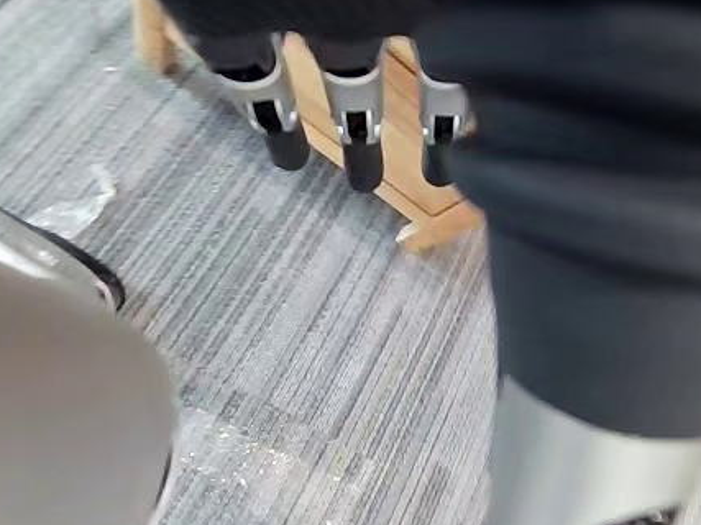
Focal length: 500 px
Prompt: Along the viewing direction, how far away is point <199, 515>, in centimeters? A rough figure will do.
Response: Roughly 54 cm.

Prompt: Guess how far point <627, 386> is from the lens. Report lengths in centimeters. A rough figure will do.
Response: Somewhere near 6 cm.

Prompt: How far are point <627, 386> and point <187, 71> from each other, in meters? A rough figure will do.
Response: Approximately 0.65 m.

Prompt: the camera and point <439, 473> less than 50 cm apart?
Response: No

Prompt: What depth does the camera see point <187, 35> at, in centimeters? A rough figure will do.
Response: About 10 cm from the camera.

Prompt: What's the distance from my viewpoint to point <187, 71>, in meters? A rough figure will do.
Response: I'd say 0.61 m.

